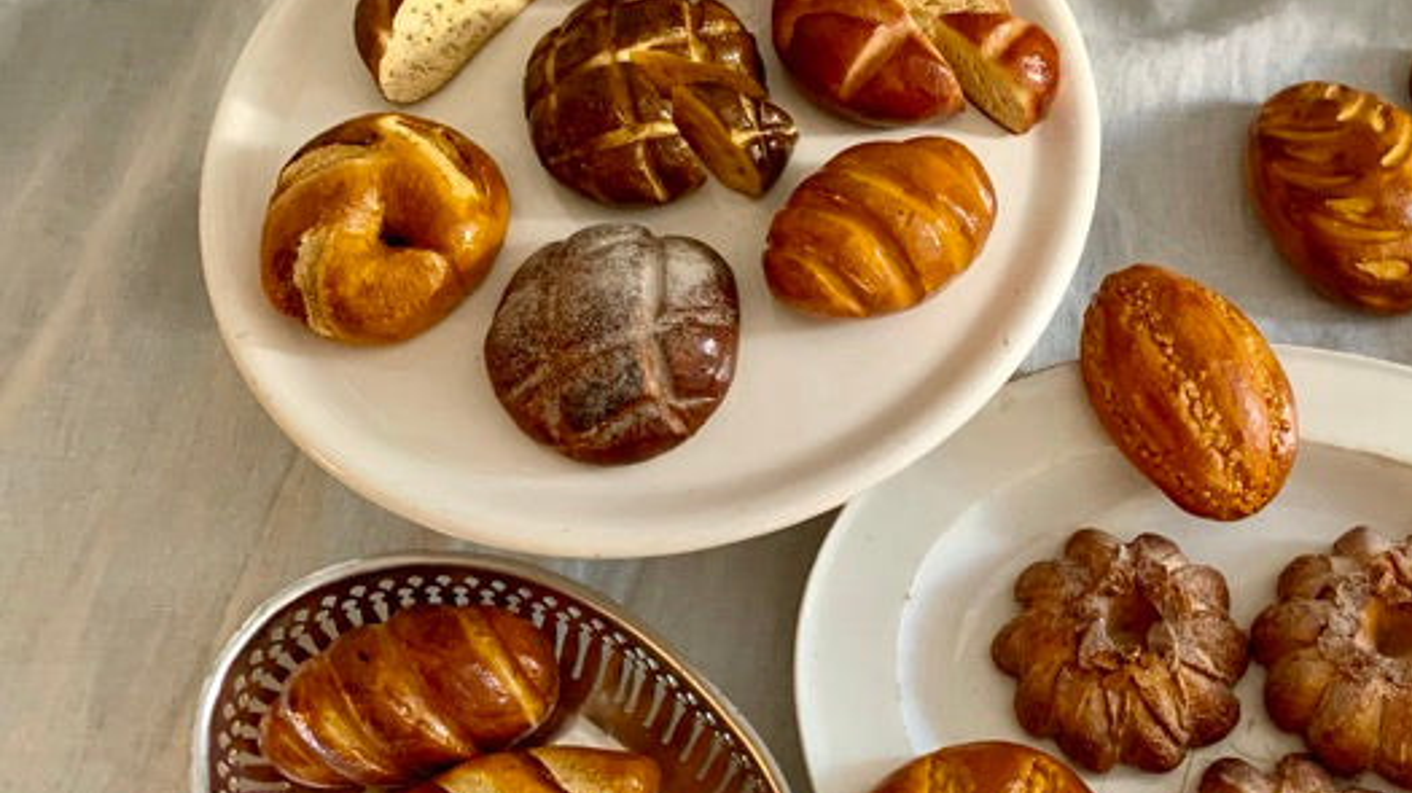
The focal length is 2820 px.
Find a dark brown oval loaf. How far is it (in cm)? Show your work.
Position in the image: (412, 697)
Edges: (259, 743), (552, 651)
Span in pixels = √((552 − 259)² + (743 − 651)²) = 307 px
True span ≈ 9.7 cm
Distance = focal length × true span ÷ span in pixels = 2820 × 9.7 ÷ 307 = 89.1 cm
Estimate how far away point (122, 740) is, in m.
0.965
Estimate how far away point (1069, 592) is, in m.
0.949
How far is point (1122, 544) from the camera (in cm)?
96.9
